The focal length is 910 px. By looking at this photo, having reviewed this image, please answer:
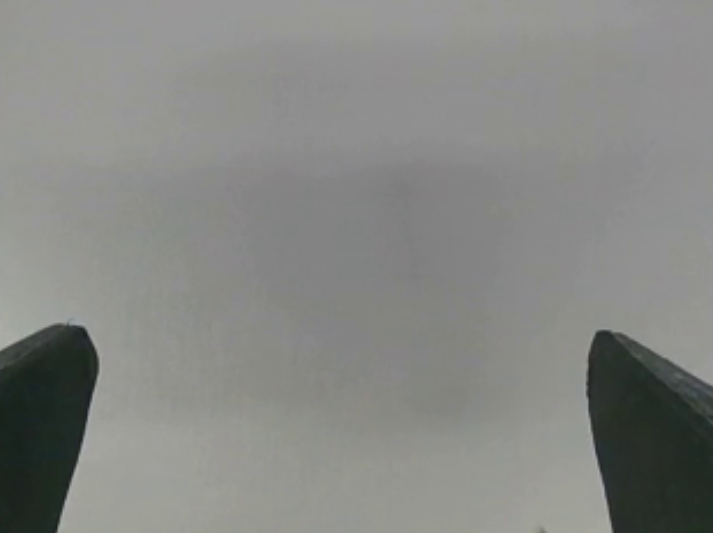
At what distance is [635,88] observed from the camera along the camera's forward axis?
0.379m

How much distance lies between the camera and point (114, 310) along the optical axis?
30.7 centimetres

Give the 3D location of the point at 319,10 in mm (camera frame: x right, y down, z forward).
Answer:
(-15, -103, 361)

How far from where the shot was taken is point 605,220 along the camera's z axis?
0.355 meters

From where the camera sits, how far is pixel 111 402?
0.297 meters

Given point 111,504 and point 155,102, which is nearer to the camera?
point 111,504

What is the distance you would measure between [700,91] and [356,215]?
167mm

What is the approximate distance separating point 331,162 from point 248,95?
0.134 ft

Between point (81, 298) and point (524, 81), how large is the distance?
7.65 inches

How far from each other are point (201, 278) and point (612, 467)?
8.15 inches

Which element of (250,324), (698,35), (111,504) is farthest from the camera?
(698,35)

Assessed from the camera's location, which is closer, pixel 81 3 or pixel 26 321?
pixel 26 321

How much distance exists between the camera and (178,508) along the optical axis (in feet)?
0.952

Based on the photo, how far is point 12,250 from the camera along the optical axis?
306mm

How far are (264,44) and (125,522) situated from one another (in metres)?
0.183

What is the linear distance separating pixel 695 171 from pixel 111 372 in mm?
244

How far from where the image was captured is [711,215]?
36.6cm

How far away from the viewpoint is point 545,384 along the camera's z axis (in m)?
0.328

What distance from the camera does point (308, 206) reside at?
1.091ft

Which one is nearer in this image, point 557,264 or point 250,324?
point 250,324

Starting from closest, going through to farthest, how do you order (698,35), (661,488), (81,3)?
(661,488) → (81,3) → (698,35)

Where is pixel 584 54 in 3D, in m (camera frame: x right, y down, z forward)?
(0.097, -0.090, 0.380)

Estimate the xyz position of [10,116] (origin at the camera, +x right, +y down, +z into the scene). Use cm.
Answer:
(-12.3, -5.4, 32.1)
